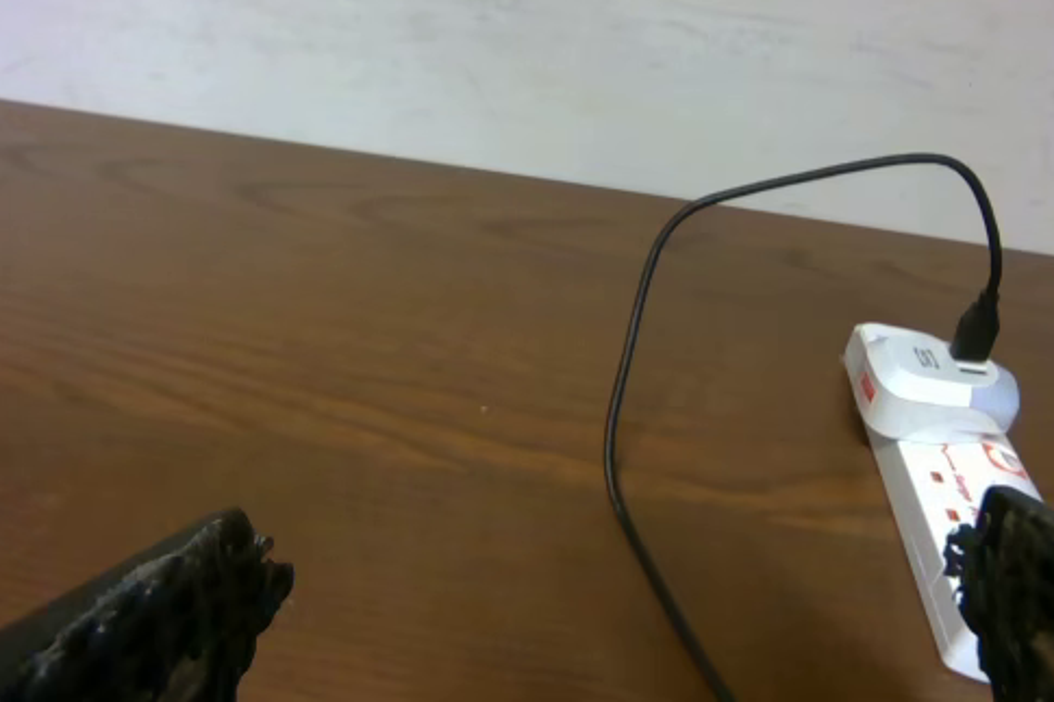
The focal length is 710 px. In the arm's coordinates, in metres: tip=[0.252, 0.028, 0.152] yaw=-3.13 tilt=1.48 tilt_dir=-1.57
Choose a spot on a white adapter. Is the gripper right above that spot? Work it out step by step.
White adapter: at (939, 405)
Going straight down, the gripper lands: below the image
Offset right in the image ≈ 0.170 m
Offset up in the image ≈ 0.199 m
Image right, in the arm's axes = (cos(yaw), sin(yaw)) = (cos(-3.13), sin(-3.13)) = (-1.000, -0.012)
Image up, in the arm's axes = (-sin(yaw), cos(yaw)) = (0.012, -1.000)
Move = offset right · image right + offset up · image up = 0.170 · (-1.000, -0.012) + 0.199 · (0.012, -1.000) = (-0.168, -0.201) m
New position = tip + move = (0.252, 0.028) + (-0.168, -0.201) = (0.084, -0.173) m
Distance to move = √((-0.168)² + (-0.201)²) = 0.262 m
Lined up (within 0.02 m)? 0.262 ≥ 0.02, so no
